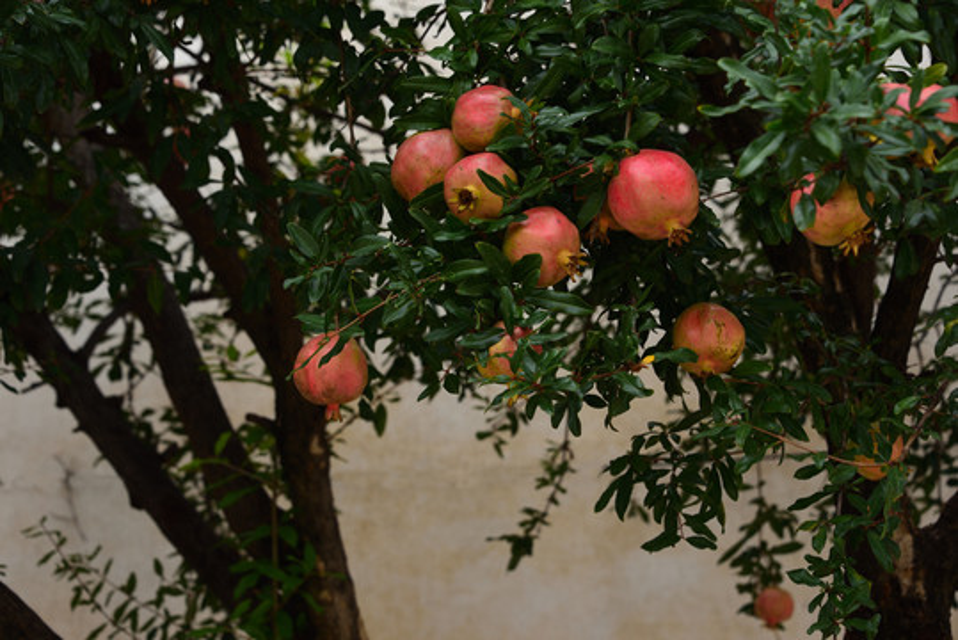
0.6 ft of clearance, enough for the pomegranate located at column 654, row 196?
Yes.
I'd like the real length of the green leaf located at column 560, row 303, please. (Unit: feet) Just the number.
0.2
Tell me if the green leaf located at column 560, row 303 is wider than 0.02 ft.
Yes.
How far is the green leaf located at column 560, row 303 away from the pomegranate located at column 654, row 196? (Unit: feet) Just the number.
0.4
